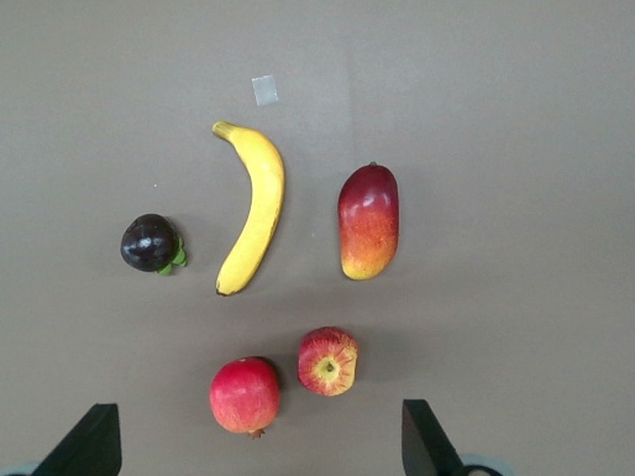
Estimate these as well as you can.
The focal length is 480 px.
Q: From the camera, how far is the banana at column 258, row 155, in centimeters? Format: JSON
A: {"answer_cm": 50.7}
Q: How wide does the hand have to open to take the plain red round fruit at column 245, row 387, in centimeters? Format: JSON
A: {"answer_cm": 7.4}
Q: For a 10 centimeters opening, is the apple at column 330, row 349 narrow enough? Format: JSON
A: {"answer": true}
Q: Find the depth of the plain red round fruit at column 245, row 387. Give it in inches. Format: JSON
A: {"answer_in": 19.8}
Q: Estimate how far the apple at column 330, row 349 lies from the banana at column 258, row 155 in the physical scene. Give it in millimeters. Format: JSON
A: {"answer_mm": 216}
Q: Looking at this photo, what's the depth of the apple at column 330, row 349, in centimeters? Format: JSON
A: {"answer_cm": 49.3}
